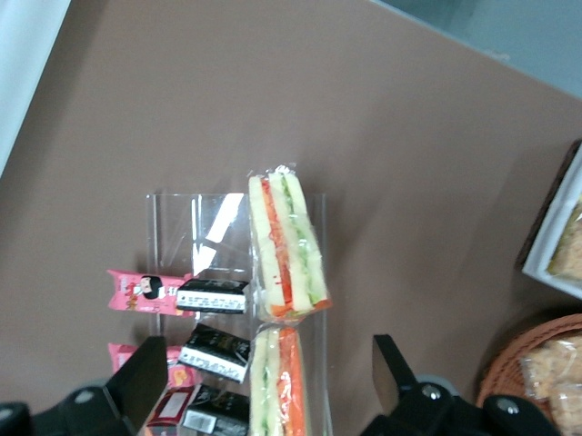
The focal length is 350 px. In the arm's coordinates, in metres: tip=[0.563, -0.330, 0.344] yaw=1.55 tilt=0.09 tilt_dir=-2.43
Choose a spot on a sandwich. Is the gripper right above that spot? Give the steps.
Sandwich: pixel (285, 251)
Going straight down, the gripper lands at: (292, 280)
Offset right in the image ≈ -0.006 m
Offset up in the image ≈ 0.019 m
Image right, in the arm's axes = (cos(yaw), sin(yaw)) = (cos(1.55), sin(1.55)) = (0.021, 1.000)
Image up, in the arm's axes = (-sin(yaw), cos(yaw)) = (-1.000, 0.021)
Move = offset right * image right + offset up * image up = -0.006 * (0.021, 1.000) + 0.019 * (-1.000, 0.021) = (-0.019, -0.006) m
Goal = tip + move = (0.563, -0.330) + (-0.019, -0.006) = (0.544, -0.336) m
Length of the move = sqrt((-0.019)^2 + (-0.006)^2) = 0.01992 m
Lined up (within 0.02 m)? 0.01992 < 0.02, so yes
